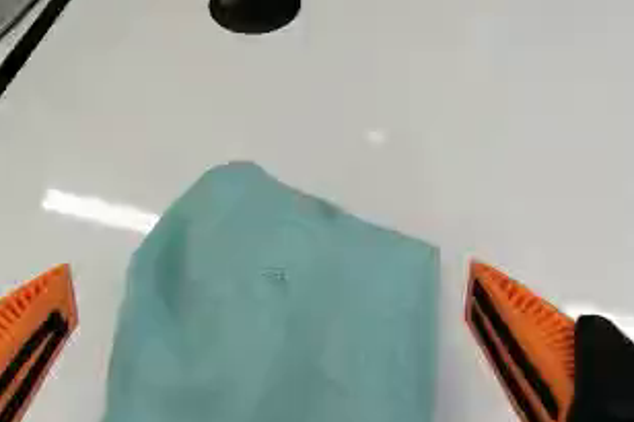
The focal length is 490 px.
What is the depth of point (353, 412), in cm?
24.3
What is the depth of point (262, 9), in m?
0.46
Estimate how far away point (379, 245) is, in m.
0.30
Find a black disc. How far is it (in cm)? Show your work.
Position in the image: (252, 5)
Edges: (208, 5), (299, 5)
Span in the image = 299 - 208 = 91 px
True span ≈ 8.6 cm
Depth = focal length * true span / span in the image = 490 * 8.6 / 91 = 46.3 cm
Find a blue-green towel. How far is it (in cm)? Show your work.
Position in the image: (274, 365)
Edges: (114, 356), (430, 419)
Span in the image = sqrt((430 - 114)^2 + (419 - 356)^2) = 322 px
True span ≈ 16.5 cm
Depth = focal length * true span / span in the image = 490 * 16.5 / 322 = 25.1 cm
